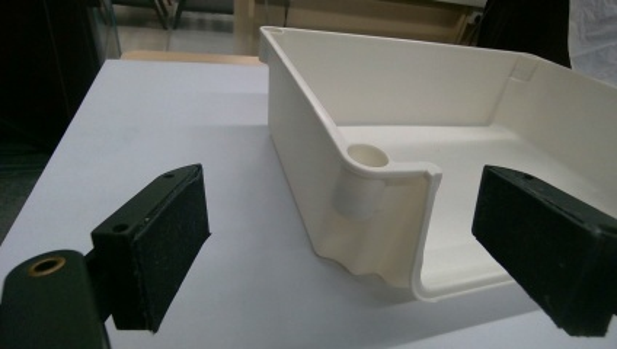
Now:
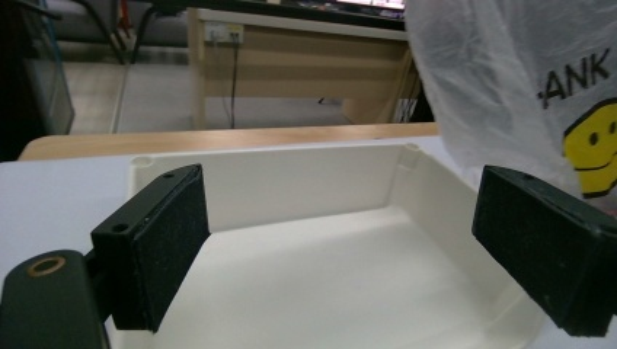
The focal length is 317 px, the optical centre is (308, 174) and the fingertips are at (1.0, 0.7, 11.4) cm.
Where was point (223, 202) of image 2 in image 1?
[332, 89]
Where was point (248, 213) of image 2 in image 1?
[356, 108]
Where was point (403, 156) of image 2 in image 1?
[518, 66]
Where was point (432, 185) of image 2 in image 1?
[554, 94]
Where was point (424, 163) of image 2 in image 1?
[543, 73]
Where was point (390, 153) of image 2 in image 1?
[504, 61]
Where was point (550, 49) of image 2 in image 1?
out of view
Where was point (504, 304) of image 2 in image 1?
out of view
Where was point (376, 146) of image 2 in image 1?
[487, 51]
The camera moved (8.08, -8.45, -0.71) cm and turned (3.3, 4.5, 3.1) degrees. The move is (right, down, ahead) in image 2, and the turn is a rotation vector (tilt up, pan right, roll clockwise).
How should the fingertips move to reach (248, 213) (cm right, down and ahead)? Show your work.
Same point in image 1: (356, 108)
Lens distortion: small
With the camera's turn undone = (356, 108) rotated by (-3.3, -4.5, -3.1) degrees = (327, 126)
Disparity in y = 126 - 213 = -87 px
Pixels from centre = 126 - 174 = -48 px
Depth = (focal length * move down - pixels from centre * move ahead) / disparity = (317 * (-8.45) - (-48) * (-0.71)) / (-87) = (-2678.65 - 34.08) / (-87) = -2712.73 / (-87) = 31.2 cm
Right of the camera = (x - centre x) * depth / focal length = (248 - 308) * 31.2 / 317 = -5.9 cm
Down from the camera = (y - centre y) * depth / focal length = (213 - 174) * 31.2 / 317 = 3.8 cm
From the fingertips = (right, down, depth) - fingertips = (-5.9, 3.8, 31.2) - (1.0, 0.7, 11.4) = (-6.9, 3.1, 19.8) cm
Would closing now pinch that exact spot? no
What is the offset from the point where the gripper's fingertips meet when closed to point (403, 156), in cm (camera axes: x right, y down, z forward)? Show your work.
Same point in image 1: (518, 66)
Lens distortion: small
With the camera's turn undone = (518, 66) rotated by (-3.3, -4.5, -3.1) degrees = (475, 81)
Disparity in y = 81 - 156 = -75 px
Pixels from centre = 81 - 174 = -93 px
Depth = (focal length * move down - pixels from centre * move ahead) / disparity = (317 * (-8.45) - (-93) * (-0.71)) / (-75) = (-2678.65 - 66.03) / (-75) = -2744.68 / (-75) = 36.6 cm
Right of the camera = (x - centre x) * depth / focal length = (403 - 308) * 36.6 / 317 = 11.0 cm
Down from the camera = (y - centre y) * depth / focal length = (156 - 174) * 36.6 / 317 = -2.1 cm
From the fingertips = (right, down, depth) - fingertips = (11.0, -2.1, 36.6) - (1.0, 0.7, 11.4) = (10.0, -2.8, 25.2) cm
Would closing now pinch that exact spot? no
